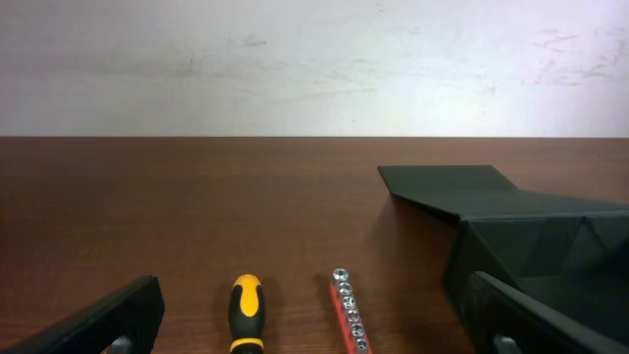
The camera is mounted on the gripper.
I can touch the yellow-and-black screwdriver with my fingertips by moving 5.5 centimetres to the left, 13.8 centimetres down and 10.8 centimetres forward.
